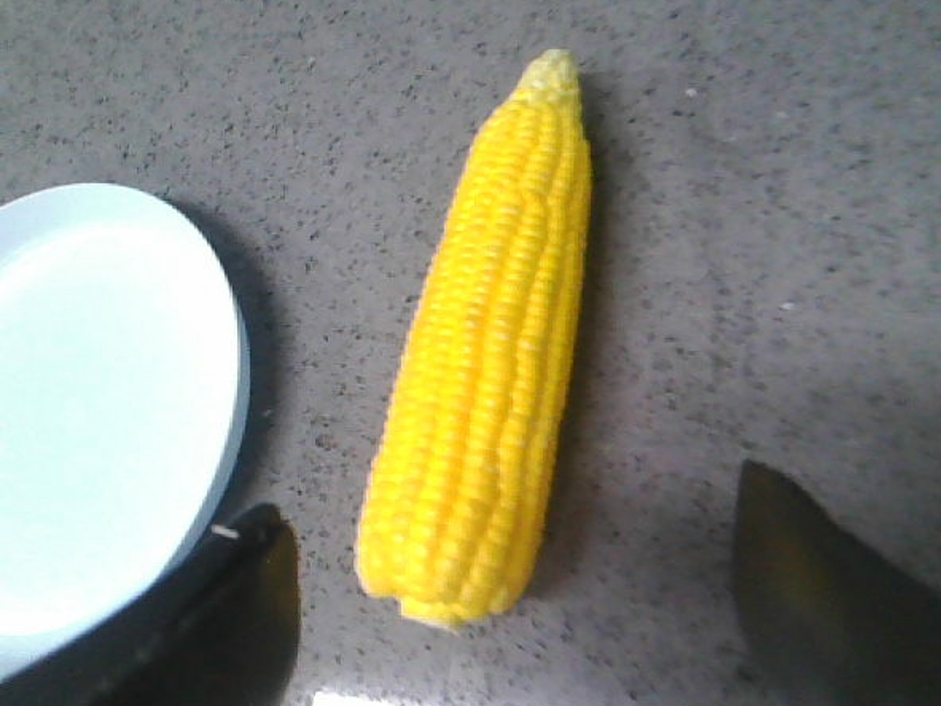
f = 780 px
hey, quick one: which side does the plate seen at (x=113, y=407) need to scoot toward to be centred horizontally in the picture?
right
In the photo, is the corn seen at (x=486, y=343) further right or further left than the plate seen at (x=113, y=407)?
right
